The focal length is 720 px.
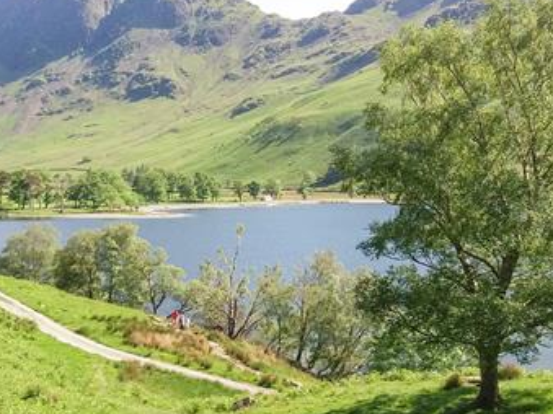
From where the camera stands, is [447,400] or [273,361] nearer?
[447,400]

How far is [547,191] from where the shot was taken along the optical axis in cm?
3184

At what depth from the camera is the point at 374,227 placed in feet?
118

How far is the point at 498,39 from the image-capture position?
114 ft

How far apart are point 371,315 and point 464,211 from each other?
6880mm

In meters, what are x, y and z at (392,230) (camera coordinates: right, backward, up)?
(5.50, -34.74, -1.15)

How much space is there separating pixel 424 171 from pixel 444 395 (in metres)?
12.2

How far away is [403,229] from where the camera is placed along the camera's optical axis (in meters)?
34.5

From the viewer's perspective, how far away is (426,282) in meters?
34.6

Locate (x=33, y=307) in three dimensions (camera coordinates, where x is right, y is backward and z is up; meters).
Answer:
(-20.39, -59.58, -8.42)

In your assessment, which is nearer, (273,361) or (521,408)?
(521,408)

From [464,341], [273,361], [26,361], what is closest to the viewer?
[464,341]

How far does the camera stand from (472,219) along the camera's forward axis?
33.2 meters

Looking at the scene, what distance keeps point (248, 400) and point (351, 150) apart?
1662 cm

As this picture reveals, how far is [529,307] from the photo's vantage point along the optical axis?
32.3m

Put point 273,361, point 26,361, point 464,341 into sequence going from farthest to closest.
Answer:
1. point 273,361
2. point 26,361
3. point 464,341

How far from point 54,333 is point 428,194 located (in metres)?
32.7

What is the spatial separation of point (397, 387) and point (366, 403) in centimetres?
376

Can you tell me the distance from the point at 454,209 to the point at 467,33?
8972 millimetres

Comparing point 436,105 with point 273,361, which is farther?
point 273,361

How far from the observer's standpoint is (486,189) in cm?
3244

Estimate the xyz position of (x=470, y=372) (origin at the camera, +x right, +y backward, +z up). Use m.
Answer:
(11.26, -42.24, -9.64)

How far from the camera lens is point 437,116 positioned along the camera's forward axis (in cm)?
3554
